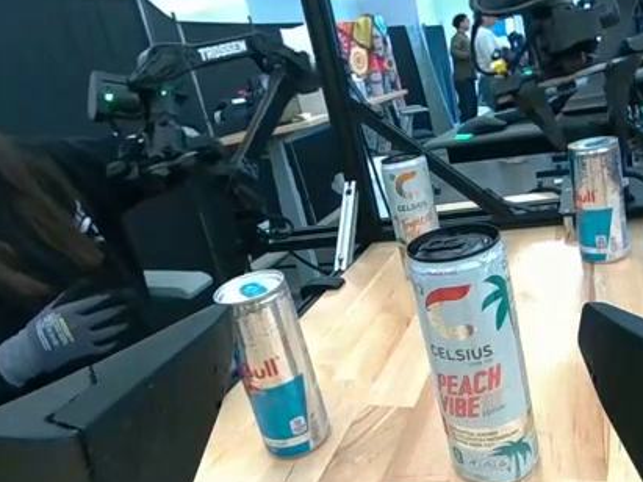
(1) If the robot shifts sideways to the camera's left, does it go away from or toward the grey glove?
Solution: Toward
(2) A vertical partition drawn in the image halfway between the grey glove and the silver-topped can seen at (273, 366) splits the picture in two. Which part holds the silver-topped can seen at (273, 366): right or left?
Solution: Right
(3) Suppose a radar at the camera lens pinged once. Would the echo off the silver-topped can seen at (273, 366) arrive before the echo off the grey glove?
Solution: Yes
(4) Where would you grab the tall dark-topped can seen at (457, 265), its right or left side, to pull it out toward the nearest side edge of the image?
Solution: Right
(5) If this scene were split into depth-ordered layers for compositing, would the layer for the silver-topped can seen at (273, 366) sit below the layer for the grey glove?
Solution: No
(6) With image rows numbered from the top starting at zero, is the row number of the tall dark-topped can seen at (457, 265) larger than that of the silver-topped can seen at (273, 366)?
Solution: No
